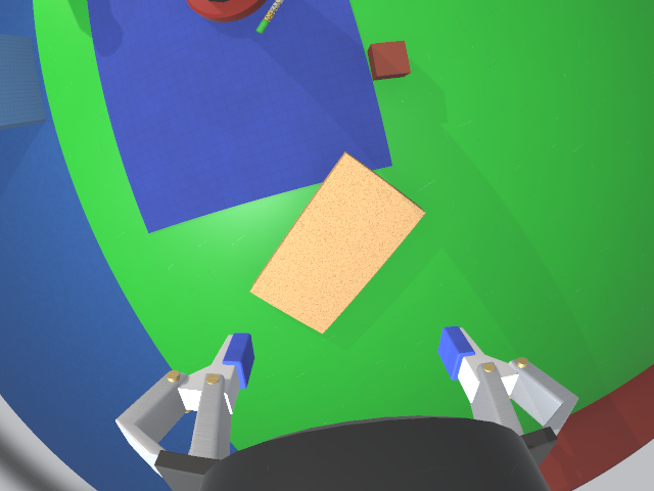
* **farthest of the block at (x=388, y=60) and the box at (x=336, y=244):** box
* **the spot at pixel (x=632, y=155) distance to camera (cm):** 27.9
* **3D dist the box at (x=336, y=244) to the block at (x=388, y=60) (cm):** 18.1
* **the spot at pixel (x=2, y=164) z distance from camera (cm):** 104.1
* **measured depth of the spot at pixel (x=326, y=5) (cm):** 24.2
